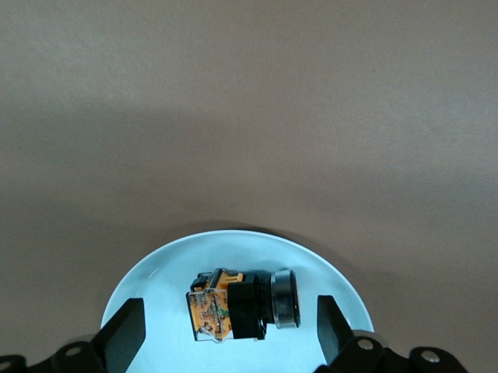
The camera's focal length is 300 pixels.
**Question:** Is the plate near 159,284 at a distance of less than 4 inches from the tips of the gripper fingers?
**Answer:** Yep

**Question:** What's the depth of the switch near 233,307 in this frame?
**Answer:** 7 inches

